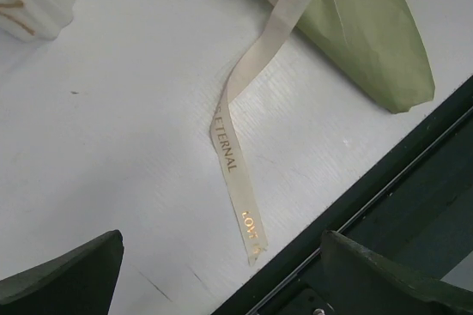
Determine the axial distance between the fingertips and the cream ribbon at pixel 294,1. 0.251 m
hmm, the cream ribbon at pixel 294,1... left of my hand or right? right
